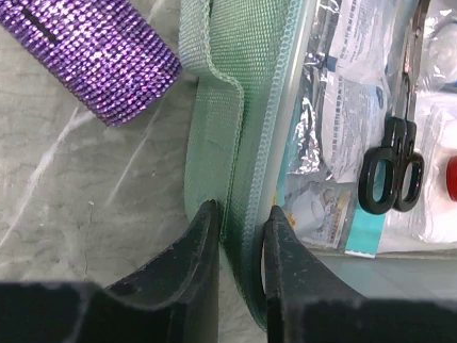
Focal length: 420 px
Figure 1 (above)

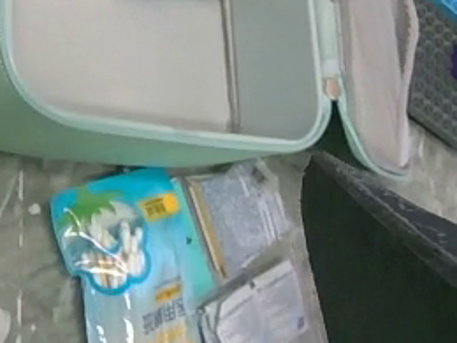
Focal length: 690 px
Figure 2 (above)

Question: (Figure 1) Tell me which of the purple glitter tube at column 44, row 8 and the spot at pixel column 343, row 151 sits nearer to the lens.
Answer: the purple glitter tube at column 44, row 8

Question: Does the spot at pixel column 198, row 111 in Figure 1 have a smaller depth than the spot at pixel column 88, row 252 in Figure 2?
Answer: yep

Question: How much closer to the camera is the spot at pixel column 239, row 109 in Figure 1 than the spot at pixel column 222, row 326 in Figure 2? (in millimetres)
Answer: 296 mm

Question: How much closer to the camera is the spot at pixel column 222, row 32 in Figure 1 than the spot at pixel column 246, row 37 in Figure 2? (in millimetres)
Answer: 316 mm

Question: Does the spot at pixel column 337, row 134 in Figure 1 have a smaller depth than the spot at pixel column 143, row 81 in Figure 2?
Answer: yep

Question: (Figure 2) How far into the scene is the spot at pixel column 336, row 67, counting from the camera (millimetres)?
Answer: 439 mm

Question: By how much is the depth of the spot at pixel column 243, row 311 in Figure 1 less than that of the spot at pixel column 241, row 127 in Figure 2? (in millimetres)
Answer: 249 mm

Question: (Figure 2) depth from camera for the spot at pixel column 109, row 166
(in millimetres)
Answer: 408 mm

